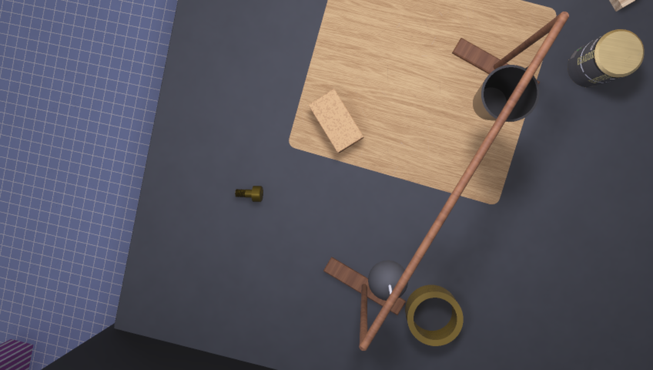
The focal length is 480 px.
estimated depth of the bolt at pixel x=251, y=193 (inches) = 35.1
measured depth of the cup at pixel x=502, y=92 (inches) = 27.4
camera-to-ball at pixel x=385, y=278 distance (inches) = 26.0
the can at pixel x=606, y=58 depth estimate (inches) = 29.5
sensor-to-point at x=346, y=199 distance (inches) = 35.5
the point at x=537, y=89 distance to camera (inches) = 23.7
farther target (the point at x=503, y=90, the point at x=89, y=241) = point at x=89, y=241
